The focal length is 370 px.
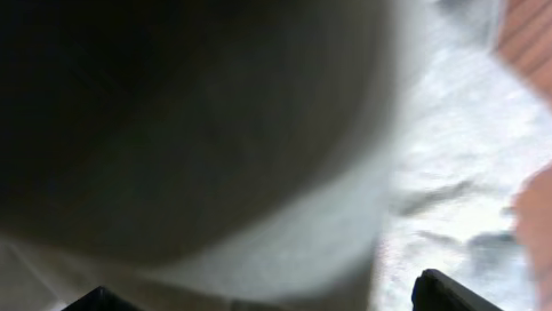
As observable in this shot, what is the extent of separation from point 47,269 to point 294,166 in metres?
0.09

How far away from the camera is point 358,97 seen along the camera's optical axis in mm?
145

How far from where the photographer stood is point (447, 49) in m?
0.15

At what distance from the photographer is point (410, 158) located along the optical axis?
151mm

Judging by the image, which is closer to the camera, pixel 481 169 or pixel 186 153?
pixel 186 153

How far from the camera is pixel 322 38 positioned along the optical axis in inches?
5.48

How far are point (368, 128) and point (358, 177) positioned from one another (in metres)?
0.02

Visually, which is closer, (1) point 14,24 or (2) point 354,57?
(1) point 14,24

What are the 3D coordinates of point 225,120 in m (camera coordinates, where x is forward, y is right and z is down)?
(0.134, -0.018, -0.013)

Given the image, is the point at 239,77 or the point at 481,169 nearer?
the point at 239,77

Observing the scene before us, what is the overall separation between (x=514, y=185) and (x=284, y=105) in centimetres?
11.1

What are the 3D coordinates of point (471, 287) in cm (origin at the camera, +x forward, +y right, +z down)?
(16.3, 8.7, 5.9)

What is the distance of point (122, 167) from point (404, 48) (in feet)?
0.38

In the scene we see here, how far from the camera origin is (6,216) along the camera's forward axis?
12.0 cm

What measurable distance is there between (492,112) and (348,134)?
0.07 m

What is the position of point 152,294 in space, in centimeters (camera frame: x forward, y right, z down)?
(13.1, -4.4, 4.9)

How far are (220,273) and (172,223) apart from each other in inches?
1.02

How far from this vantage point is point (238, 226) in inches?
5.44

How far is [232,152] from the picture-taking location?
13.6cm

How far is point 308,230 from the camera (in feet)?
0.47

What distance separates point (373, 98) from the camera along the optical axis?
14.6 centimetres
